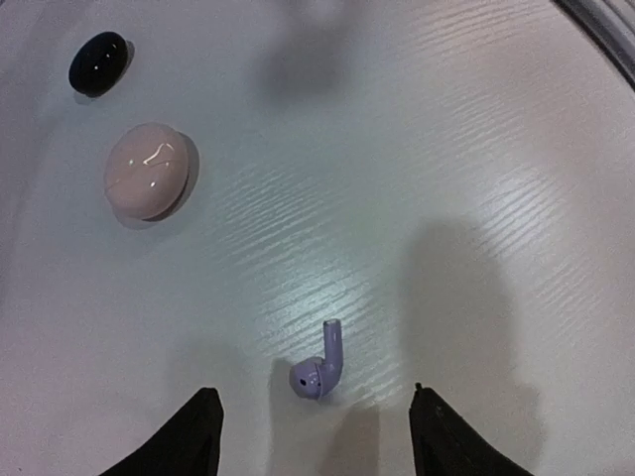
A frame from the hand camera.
I'd like to know which is nearer the camera: the spot at x=208, y=167 or the spot at x=538, y=276. The spot at x=538, y=276.
Need the closer of the spot at x=392, y=331 and the spot at x=273, y=63 to the camera. The spot at x=392, y=331.
Work out how far the spot at x=600, y=187 is from the camera's viewpoint. ~12.0 cm.
In this picture, how far from the camera is the spot at x=529, y=18? ~14.1 cm.
How much distance separates the camera from the spot at x=449, y=344? ~12.3 cm.
